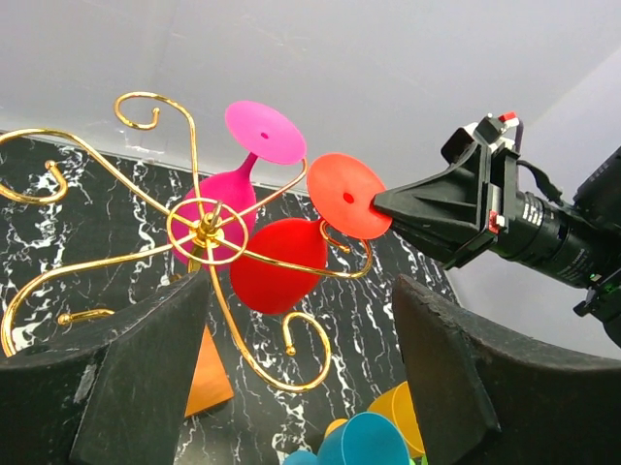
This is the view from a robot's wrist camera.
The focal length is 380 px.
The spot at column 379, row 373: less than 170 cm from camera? yes
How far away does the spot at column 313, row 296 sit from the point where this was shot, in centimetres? about 70.0 cm
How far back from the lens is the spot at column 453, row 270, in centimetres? about 98.1 cm
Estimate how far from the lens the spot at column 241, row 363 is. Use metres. about 0.554 m
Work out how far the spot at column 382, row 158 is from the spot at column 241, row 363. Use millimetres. about 563 mm
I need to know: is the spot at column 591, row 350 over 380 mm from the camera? yes
